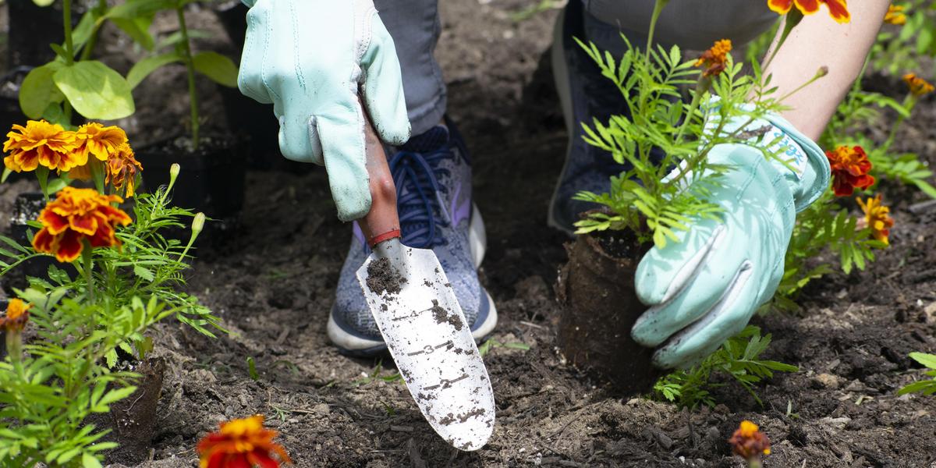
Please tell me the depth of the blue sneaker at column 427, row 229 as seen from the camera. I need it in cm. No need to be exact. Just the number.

110

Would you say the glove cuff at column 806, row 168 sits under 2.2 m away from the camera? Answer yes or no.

yes

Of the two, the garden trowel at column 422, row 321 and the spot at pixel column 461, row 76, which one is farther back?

spot at pixel column 461, row 76

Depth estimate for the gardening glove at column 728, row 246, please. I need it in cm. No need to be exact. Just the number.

90

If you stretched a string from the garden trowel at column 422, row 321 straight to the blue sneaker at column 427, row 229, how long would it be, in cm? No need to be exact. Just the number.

19

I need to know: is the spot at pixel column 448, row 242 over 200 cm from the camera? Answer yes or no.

no

